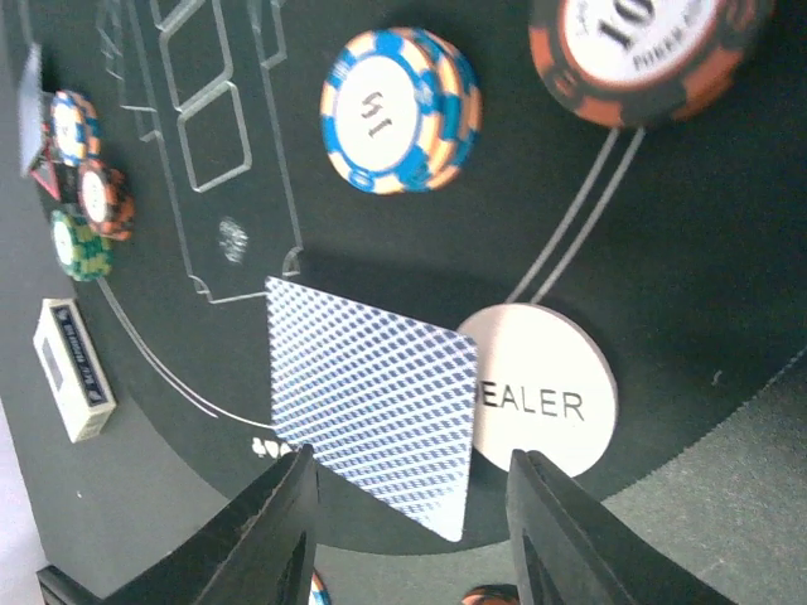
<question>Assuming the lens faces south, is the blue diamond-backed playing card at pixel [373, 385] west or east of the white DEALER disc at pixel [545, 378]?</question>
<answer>East</answer>
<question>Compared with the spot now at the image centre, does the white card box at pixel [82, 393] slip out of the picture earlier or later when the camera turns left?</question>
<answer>Later</answer>
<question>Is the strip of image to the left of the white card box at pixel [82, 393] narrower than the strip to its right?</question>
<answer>Yes</answer>
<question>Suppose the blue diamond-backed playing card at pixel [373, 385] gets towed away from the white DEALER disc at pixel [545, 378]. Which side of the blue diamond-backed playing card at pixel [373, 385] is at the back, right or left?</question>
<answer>Right</answer>
